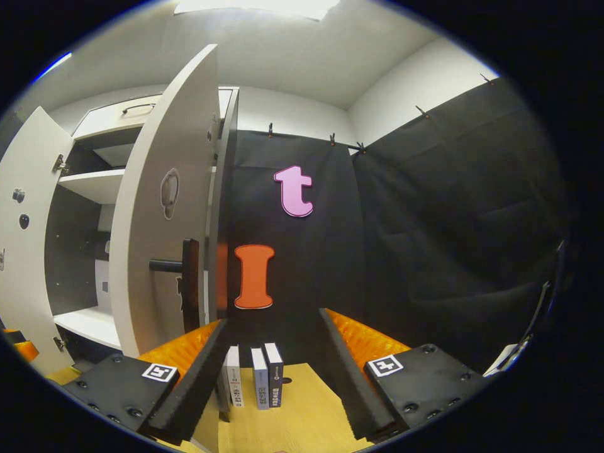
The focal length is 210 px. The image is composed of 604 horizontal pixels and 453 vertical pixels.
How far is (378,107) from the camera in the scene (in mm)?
1546

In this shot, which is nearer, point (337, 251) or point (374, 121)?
point (337, 251)

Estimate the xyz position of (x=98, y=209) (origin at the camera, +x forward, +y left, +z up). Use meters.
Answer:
(0.454, 0.741, 0.083)

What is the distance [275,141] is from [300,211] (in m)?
0.453

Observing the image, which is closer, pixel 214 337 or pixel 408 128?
pixel 214 337

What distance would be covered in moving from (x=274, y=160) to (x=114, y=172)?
0.733m

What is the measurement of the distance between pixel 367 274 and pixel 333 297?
222 millimetres

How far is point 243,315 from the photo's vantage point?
0.719 m

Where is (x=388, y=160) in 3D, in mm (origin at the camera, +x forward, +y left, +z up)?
(951, -471, 389)

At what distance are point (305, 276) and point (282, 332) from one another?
30.2 cm

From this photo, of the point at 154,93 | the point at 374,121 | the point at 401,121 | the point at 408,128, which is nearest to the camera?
the point at 154,93

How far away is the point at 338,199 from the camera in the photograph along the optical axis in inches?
39.01

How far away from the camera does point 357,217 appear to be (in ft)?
3.298

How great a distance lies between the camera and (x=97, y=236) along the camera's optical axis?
1.468 feet

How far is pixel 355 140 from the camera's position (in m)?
1.810

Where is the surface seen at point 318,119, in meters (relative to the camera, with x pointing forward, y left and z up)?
(1.726, -0.211, 1.189)

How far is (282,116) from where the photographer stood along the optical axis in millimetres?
1561

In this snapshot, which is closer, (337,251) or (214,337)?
(214,337)

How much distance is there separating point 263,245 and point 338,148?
78.7 cm

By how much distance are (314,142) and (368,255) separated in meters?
0.751

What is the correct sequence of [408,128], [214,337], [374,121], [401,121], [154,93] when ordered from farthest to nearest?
1. [374,121]
2. [401,121]
3. [408,128]
4. [154,93]
5. [214,337]

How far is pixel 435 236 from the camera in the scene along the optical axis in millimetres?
713

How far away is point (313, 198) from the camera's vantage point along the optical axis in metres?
0.948
